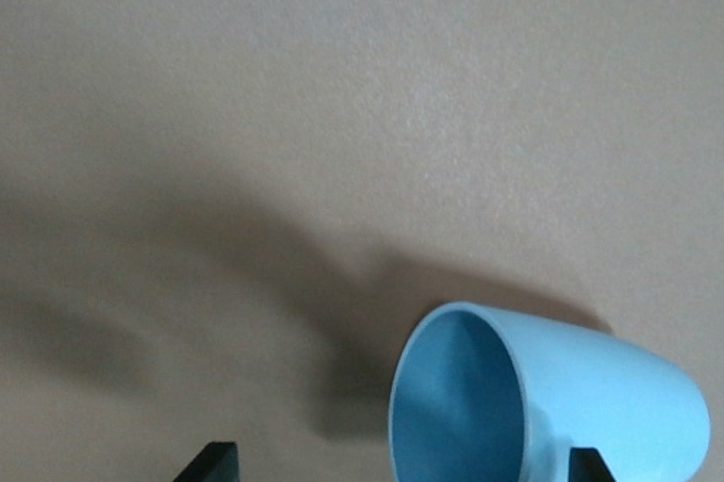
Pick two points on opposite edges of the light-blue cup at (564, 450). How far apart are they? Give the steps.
Physical size ≈ 12.0 cm
Endpoints: (389, 415), (690, 475)
Size in the image = sqrt((690 - 389)^2 + (475 - 415)^2) = 307 px
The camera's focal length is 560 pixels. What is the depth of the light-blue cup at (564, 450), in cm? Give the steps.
Depth = focal length * physical size / size in the image = 560 * 12.0 / 307 = 21.9 cm
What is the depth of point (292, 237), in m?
0.17
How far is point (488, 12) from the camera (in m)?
0.17
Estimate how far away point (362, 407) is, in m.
0.20
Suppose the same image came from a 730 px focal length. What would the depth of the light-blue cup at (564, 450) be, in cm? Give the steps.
Depth = focal length * physical size / size in the image = 730 * 12.0 / 307 = 28.5 cm
